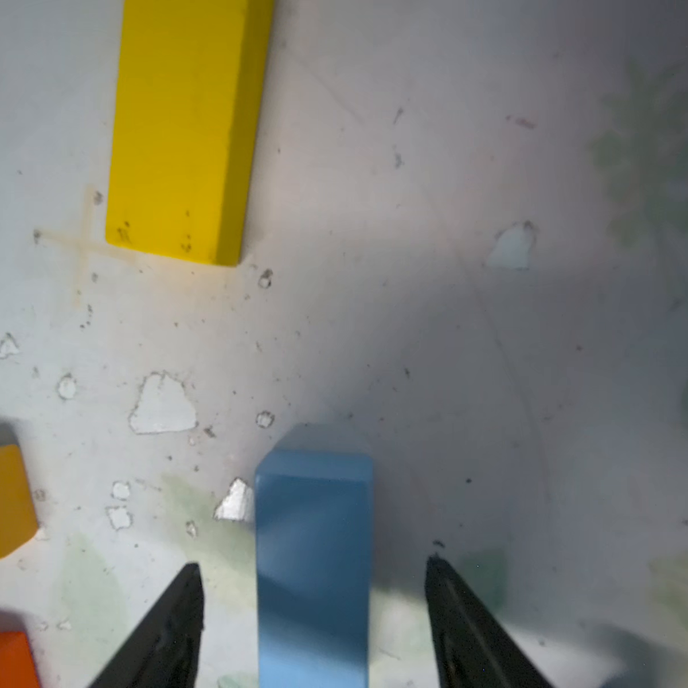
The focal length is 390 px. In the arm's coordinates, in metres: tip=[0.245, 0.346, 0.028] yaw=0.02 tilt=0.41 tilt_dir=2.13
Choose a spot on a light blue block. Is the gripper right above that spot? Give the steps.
Light blue block: pixel (311, 523)
Spot straight below the gripper: (305, 570)
Offset right in the image ≈ 0.002 m
Offset up in the image ≈ 0.012 m
Image right, in the arm's axes = (cos(yaw), sin(yaw)) = (cos(0.02), sin(0.02)) = (1.000, 0.020)
Image up, in the arm's axes = (-sin(yaw), cos(yaw)) = (-0.020, 1.000)
Move = offset right × image right + offset up × image up = 0.002 × (1.000, 0.020) + 0.012 × (-0.020, 1.000) = (0.002, 0.012) m
Target = tip + move = (0.245, 0.346) + (0.002, 0.012) = (0.247, 0.358) m
Distance to move = √(0.002² + 0.012²) = 0.012 m
Lined up (within 0.02 m)? 0.012 < 0.02, so yes
